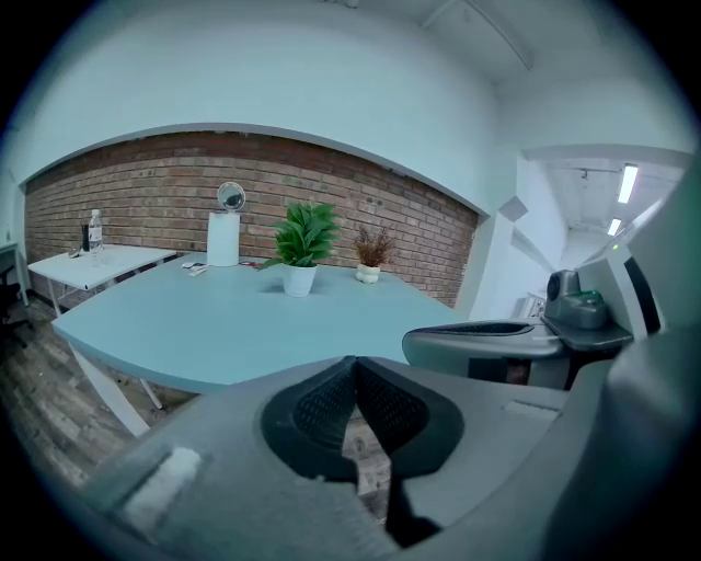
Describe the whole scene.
A fisheye view looks past a dark gripper toward a pale blue-green table holding a leafy green plant, a smaller reddish-brown plant and a white cylinder with a round object above it. Behind it is a brick wall with white wall above, and a smaller white table with a bottle stands to the left. On the right is some grey robotic equipment, with ceiling lights visible beyond it.

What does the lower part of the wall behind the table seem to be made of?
Reddish-brown brick

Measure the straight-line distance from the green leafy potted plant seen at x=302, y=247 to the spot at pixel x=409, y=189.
about 917mm

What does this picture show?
A robot gripper's wide-angle view of a pale blue-green table with two potted plants and a white cylindrical item on it, in a room with a brick wall.

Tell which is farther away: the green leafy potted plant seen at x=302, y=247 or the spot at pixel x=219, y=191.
the spot at pixel x=219, y=191

